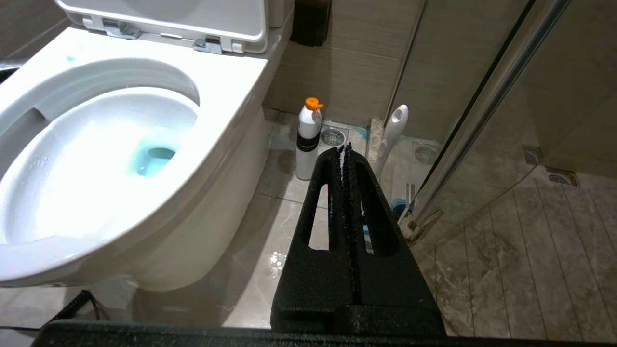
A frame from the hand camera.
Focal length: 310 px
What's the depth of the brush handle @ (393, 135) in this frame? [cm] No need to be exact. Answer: 49
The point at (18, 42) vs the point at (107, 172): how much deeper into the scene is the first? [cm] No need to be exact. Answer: 20
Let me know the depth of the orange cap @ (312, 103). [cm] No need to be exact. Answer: 74
